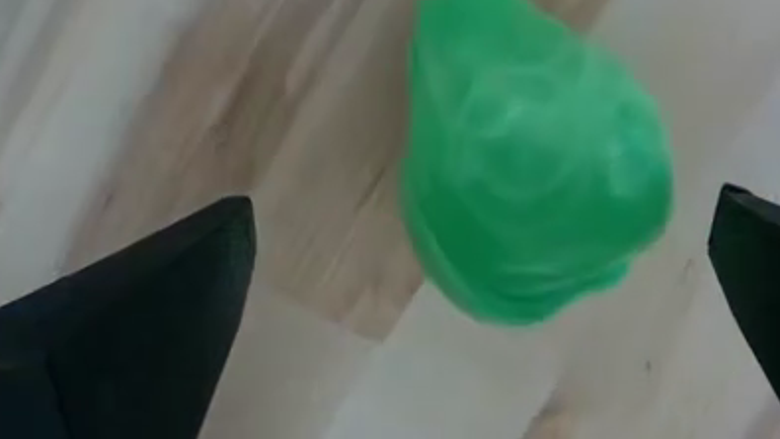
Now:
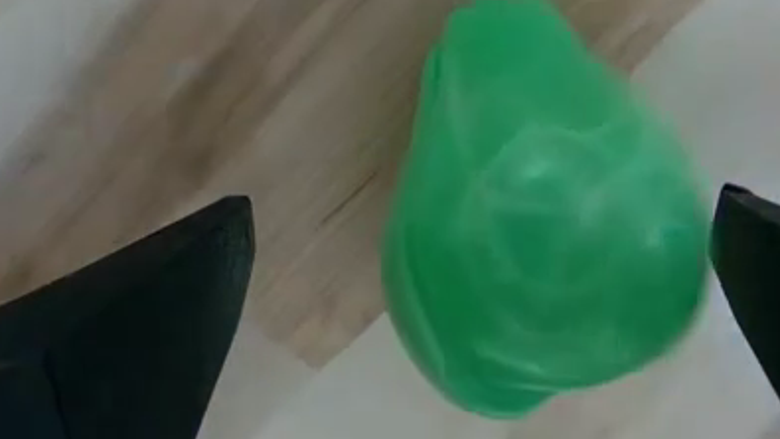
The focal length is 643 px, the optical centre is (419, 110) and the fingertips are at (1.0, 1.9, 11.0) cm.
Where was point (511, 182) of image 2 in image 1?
[481, 117]
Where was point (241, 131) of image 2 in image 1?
[274, 141]
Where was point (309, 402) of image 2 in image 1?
[376, 374]
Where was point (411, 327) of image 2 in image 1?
[438, 270]
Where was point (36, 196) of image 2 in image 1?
[115, 230]
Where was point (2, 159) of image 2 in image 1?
[84, 204]
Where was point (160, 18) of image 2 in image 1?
[190, 61]
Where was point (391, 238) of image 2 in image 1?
[405, 198]
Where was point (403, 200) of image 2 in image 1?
[408, 164]
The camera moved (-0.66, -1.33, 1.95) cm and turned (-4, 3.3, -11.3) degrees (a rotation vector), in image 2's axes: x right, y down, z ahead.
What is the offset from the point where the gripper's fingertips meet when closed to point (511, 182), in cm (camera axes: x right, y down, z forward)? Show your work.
In image 1: (481, 117)
Lens distortion: small
Corrected for the turn = (481, 117) rotated by (4, -3.3, 11.3) degrees = (446, 81)
Parallax in y = 81 - 182 = -101 px
Pixels from centre = 81 - 110 = -29 px
Depth = (focal length × move down - pixels from centre × move ahead) / parallax = (643 × (-1.33) - (-29) × 1.95) / (-101) = (-855.19 - (-56.55)) / (-101) = -798.64 / (-101) = 7.9 cm
Right of the camera = (x - centre x) × depth / focal length = (511 - 419) × 7.9 / 643 = 1.1 cm
Down from the camera = (y - centre y) × depth / focal length = (182 - 110) × 7.9 / 643 = 0.9 cm
From the fingertips = (right, down, depth) - fingertips = (1.1, 0.9, 7.9) - (1.0, 1.9, 11.0) = (0.1, -1.0, -3.1) cm
Between the fingers? no
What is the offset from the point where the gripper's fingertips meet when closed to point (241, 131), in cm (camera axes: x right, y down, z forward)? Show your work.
In image 1: (274, 141)
Lens distortion: small
Corrected for the turn = (274, 141) rotated by (4, -3.3, 11.3) degrees = (236, 63)
Parallax in y = 63 - 131 = -68 px
Pixels from centre = 63 - 110 = -47 px
Depth = (focal length × move down - pixels from centre × move ahead) / parallax = (643 × (-1.33) - (-47) × 1.95) / (-68) = (-855.19 - (-91.65)) / (-68) = -763.54 / (-68) = 11.2 cm
Right of the camera = (x - centre x) × depth / focal length = (241 - 419) × 11.2 / 643 = -3.1 cm
Down from the camera = (y - centre y) × depth / focal length = (131 - 110) × 11.2 / 643 = 0.4 cm
From the fingertips = (right, down, depth) - fingertips = (-3.1, 0.4, 11.2) - (1.0, 1.9, 11.0) = (-4.1, -1.5, 0.2) cm
Between the fingers? maybe
